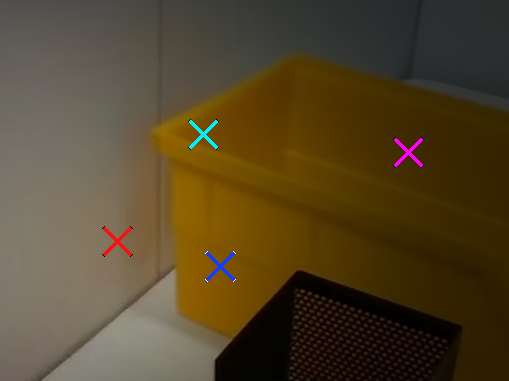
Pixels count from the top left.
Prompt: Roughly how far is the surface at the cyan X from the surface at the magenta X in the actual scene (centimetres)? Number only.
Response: 12.3

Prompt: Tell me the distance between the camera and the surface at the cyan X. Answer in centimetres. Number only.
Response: 51.4

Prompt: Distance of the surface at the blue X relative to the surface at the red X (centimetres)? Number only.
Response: 6.0

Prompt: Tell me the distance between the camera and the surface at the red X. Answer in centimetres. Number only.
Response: 53.1

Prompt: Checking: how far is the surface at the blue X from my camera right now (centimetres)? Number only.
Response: 51.5

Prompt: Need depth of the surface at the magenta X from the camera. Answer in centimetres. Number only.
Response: 56.3

